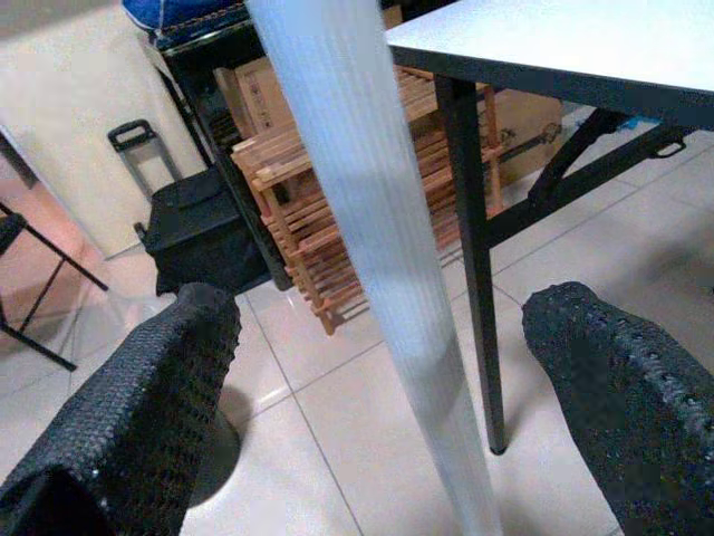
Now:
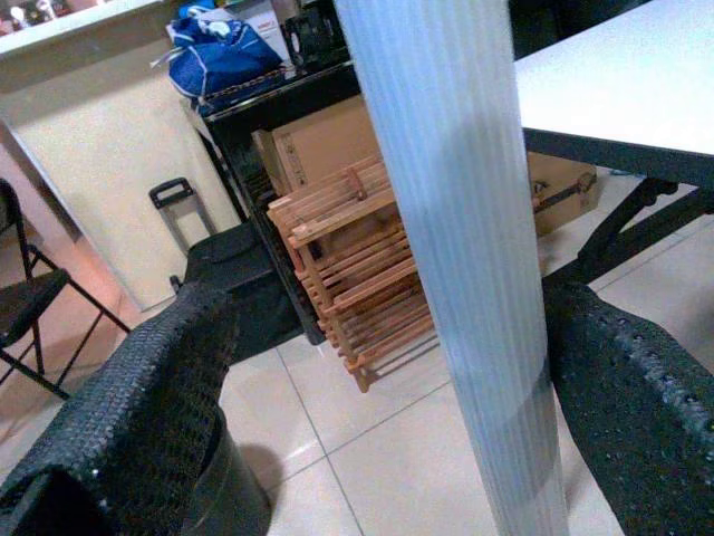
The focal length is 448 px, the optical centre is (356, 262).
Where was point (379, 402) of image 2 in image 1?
[344, 344]
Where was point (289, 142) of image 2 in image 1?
[253, 81]
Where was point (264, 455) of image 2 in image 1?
[234, 395]
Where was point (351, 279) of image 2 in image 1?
[318, 224]
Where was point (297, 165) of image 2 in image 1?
[262, 107]
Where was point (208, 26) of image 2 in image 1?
out of view
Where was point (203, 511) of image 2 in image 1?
hidden
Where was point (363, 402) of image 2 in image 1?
[328, 344]
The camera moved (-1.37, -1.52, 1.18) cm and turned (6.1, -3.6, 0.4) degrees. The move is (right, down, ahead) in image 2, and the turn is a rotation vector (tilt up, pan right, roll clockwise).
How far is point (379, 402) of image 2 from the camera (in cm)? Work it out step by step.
Match in image 1: (344, 344)
Lens distortion: small
Without the rotation = (344, 344) rotated by (-6.1, 3.6, -0.4) degrees = (373, 395)
Parallax in y = 395 - 402 = -7 px, too small to triangulate
Depth ≈ 101.9 cm
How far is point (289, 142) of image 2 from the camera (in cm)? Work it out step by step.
Match in image 1: (253, 81)
Lens distortion: small
Without the rotation = (253, 81) rotated by (-6.1, 3.6, -0.4) degrees = (284, 137)
Parallax in x = 284 - 289 = -5 px, too small to triangulate
Depth ≈ 103.7 cm
